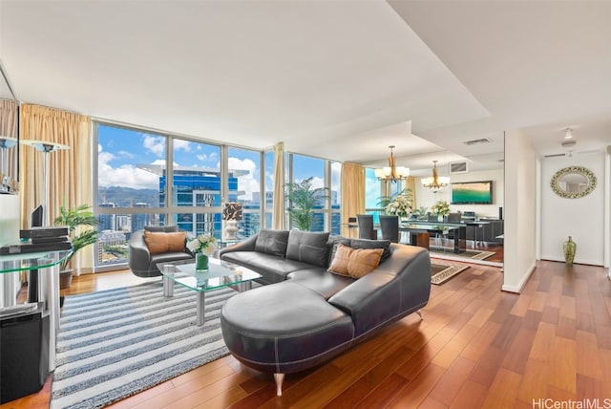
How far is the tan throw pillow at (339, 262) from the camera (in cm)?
283.0
